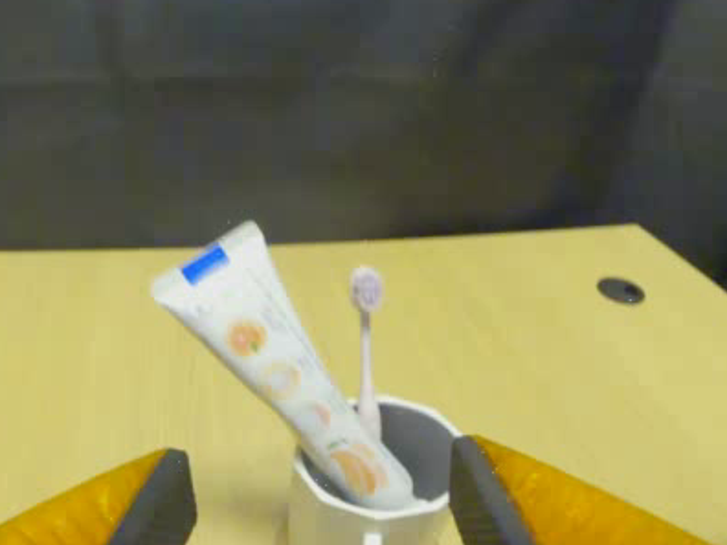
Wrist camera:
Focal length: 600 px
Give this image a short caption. Toothbrush and toothpaste in a white cup
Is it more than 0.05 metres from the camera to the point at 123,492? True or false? True
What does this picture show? It shows a gripper's two fingers on either side of a white cup that holds a toothbrush and a tube of what looks like toothpaste on a wooden table.
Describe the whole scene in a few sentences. A white cup stands on a light wooden table, holding a toothbrush and a white tube printed with orange fruit pictures. Two orange and dark gripper fingers reach in from the lower corners on either side of the cup. Behind the table is a dark grey backdrop, and a dark round spot is on the table at the right.
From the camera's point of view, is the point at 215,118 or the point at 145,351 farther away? point at 215,118
